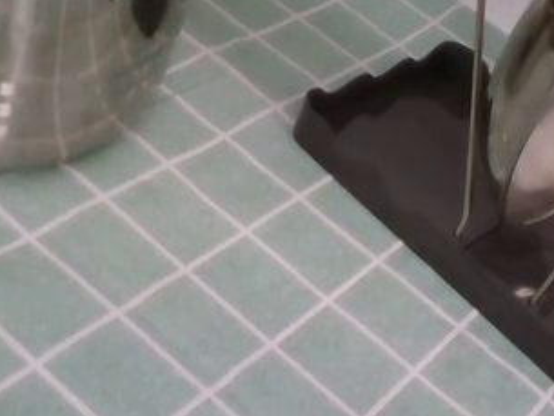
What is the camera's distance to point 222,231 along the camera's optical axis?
480mm

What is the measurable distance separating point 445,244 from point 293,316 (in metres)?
0.087

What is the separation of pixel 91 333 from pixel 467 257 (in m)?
0.174

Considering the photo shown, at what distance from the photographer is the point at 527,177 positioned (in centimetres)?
46.9

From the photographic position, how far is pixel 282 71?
57.4 centimetres

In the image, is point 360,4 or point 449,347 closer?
point 449,347

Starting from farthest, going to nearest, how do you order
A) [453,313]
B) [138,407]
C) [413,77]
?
1. [413,77]
2. [453,313]
3. [138,407]

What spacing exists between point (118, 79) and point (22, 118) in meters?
0.041

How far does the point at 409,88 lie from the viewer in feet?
1.960

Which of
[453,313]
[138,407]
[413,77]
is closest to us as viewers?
[138,407]

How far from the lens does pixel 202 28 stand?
0.577 m

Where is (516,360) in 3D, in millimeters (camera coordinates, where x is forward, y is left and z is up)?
(484, -107, -68)

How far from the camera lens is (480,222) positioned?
533 millimetres

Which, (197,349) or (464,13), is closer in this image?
(197,349)

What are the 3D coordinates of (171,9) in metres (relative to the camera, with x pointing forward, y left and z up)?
(0.440, 0.041, 0.078)

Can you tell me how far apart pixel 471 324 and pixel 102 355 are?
0.169m

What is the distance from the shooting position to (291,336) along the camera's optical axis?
0.451m

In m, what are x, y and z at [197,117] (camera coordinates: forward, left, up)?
(0.527, 0.038, 0.043)

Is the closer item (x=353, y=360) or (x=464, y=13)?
(x=353, y=360)

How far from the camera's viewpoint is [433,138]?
57.5cm

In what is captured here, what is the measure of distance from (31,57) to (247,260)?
0.414 feet

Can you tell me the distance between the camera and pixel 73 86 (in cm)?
43.5

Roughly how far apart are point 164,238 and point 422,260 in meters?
0.123
